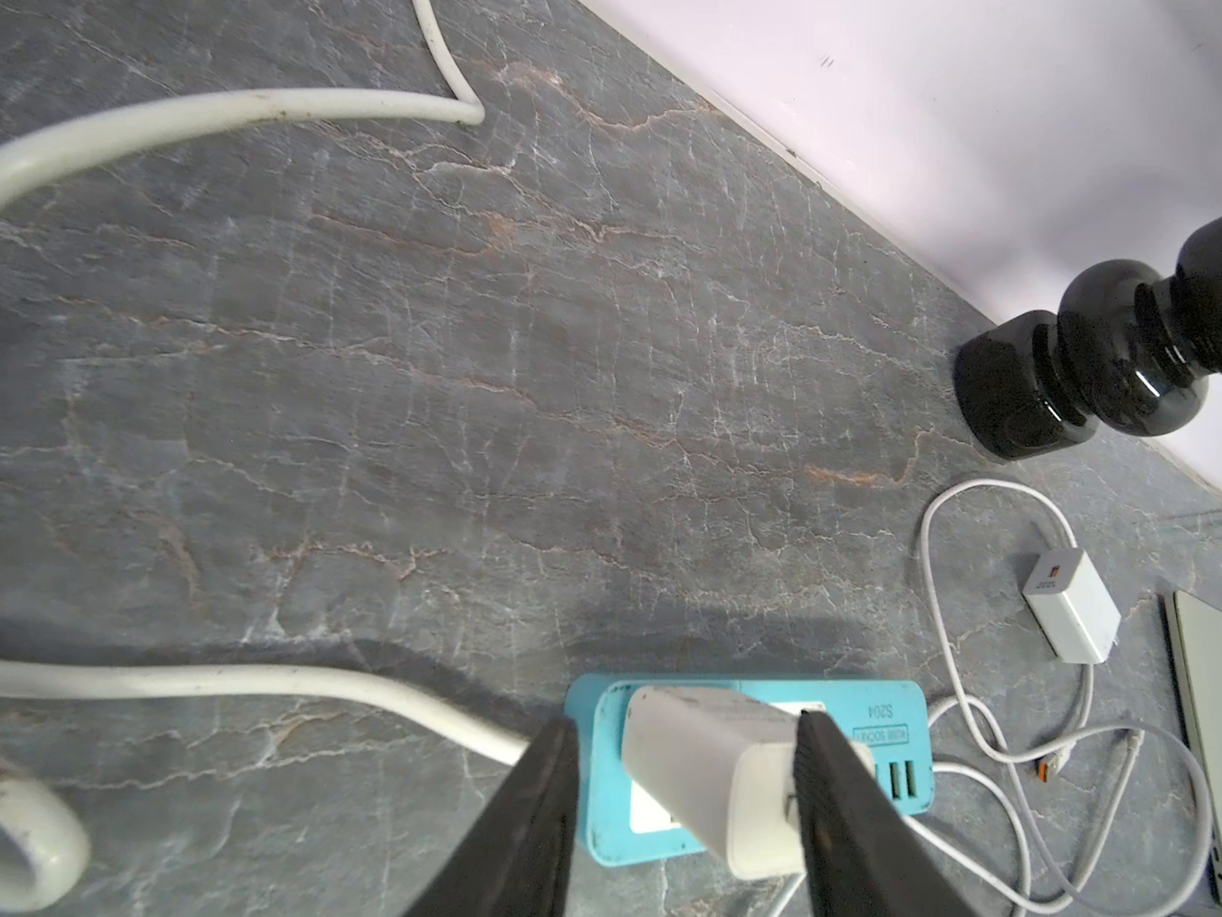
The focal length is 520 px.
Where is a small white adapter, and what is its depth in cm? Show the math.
Pixel: (1065, 594)
Edge pixels: (1041, 626), (1106, 589)
Apparent span = √((1106 - 1041)² + (626 - 589)²) = 75 px
Physical span ≈ 4.9 cm
Depth = focal length × physical span / apparent span = 520 × 4.9 / 75 = 34.0 cm
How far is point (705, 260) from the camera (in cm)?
28.2
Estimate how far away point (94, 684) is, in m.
0.14
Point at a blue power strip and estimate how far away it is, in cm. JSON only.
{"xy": [627, 829], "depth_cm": 16.1}
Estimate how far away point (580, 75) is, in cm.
27.2
